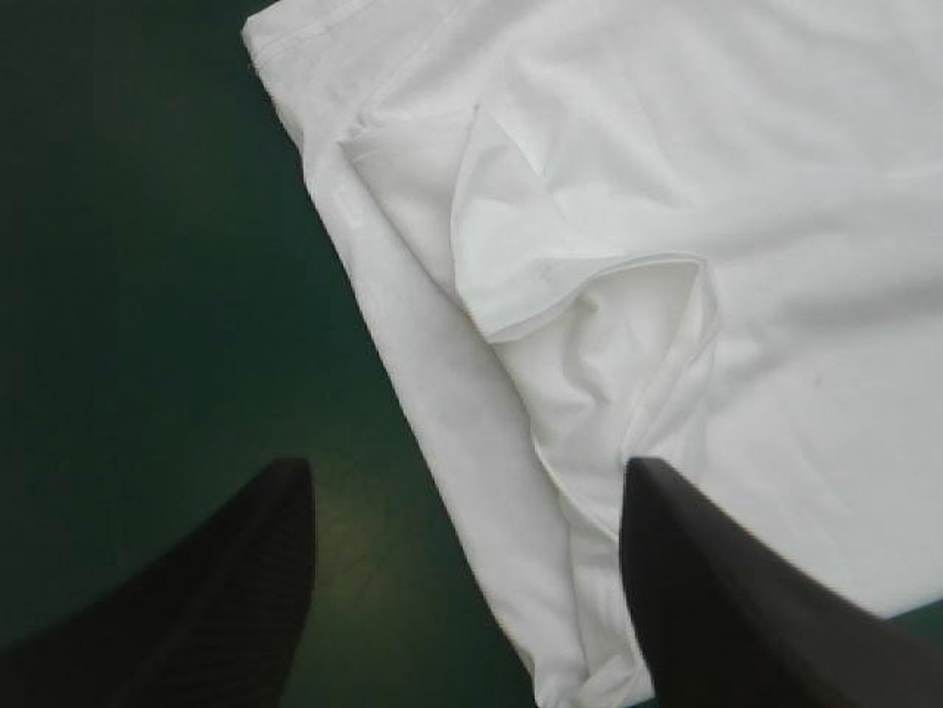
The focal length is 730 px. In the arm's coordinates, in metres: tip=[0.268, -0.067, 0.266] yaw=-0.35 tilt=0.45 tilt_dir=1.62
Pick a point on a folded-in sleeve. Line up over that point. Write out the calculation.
Folded-in sleeve: pixel (590, 341)
Spot straight below the gripper: (549, 419)
Offset right in the picture ≈ 0.016 m
Offset up in the picture ≈ 0.029 m
Picture right, in the arm's axes = (cos(yaw), sin(yaw)) = (cos(-0.35), sin(-0.35)) = (0.939, -0.343)
Picture up, in the arm's axes = (-sin(yaw), cos(yaw)) = (0.343, 0.939)
Move = offset right * picture right + offset up * picture up = 0.016 * (0.939, -0.343) + 0.029 * (0.343, 0.939) = (0.025, 0.022) m
Target = tip + move = (0.268, -0.067) + (0.025, 0.022) = (0.293, -0.045) m
Length of the move = sqrt(0.025^2 + 0.022^2) = 0.033 m
Already lined up (within 0.02 m)? 0.033 >= 0.02, so no
